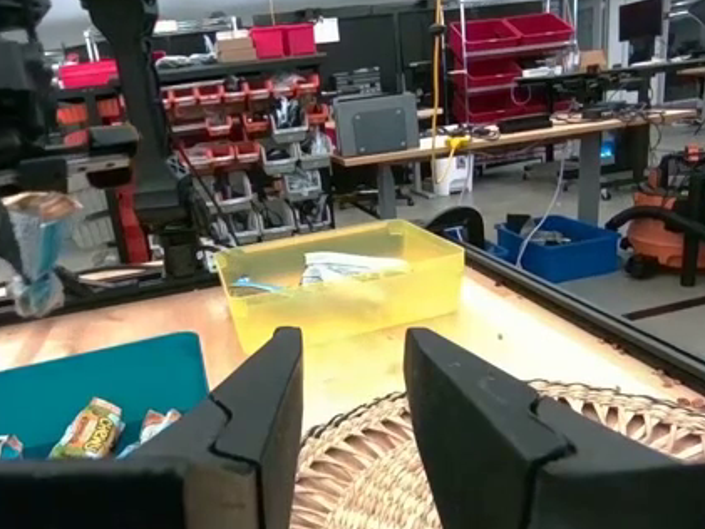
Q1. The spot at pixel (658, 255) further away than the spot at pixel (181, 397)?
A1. Yes.

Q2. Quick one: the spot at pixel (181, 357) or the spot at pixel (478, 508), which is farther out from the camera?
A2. spot at pixel (181, 357)

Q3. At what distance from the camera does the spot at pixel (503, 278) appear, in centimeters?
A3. 69

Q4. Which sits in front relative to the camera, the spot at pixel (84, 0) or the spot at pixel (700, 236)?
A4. spot at pixel (84, 0)

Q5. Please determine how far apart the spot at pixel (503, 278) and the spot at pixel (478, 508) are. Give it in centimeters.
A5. 63

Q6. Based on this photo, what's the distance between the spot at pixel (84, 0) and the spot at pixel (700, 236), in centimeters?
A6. 286

